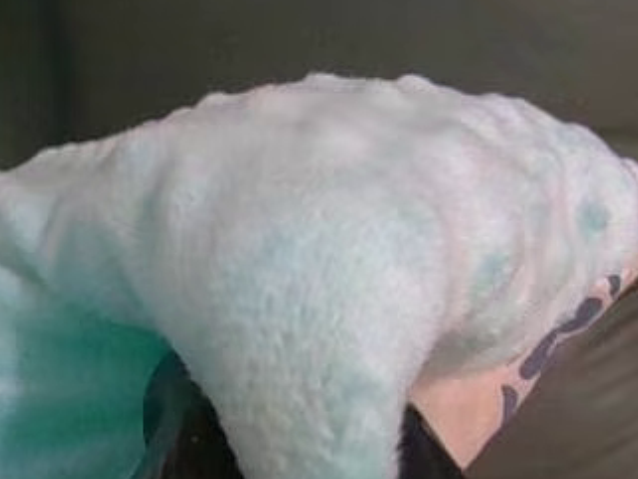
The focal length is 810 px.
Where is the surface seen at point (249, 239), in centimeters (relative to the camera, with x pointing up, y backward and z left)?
(0.0, -7.4, 0.6)

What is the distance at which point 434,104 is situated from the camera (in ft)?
0.452

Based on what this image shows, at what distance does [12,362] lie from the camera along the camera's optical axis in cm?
10.8

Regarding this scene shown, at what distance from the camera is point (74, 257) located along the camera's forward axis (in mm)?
105

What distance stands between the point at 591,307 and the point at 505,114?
0.040 meters

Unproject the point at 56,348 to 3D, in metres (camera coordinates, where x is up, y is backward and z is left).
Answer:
(-0.015, -0.108, 0.036)

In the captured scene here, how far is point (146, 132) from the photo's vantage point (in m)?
0.112

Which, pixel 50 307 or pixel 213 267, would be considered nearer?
pixel 213 267

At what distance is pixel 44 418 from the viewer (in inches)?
4.10

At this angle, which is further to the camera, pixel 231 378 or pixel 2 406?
pixel 2 406

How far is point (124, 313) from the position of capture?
0.097m

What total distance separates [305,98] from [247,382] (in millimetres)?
71

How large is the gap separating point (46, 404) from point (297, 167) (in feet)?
0.159

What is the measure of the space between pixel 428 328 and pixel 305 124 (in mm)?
46

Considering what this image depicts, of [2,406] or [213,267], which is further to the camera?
[2,406]

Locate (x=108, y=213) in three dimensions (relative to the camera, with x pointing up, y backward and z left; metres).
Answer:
(0.003, -0.100, 0.026)

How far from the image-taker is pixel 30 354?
0.109 meters

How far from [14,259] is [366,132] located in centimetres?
5.4

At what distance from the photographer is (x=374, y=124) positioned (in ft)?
0.381

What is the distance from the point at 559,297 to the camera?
137mm

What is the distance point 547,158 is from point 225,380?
0.096m
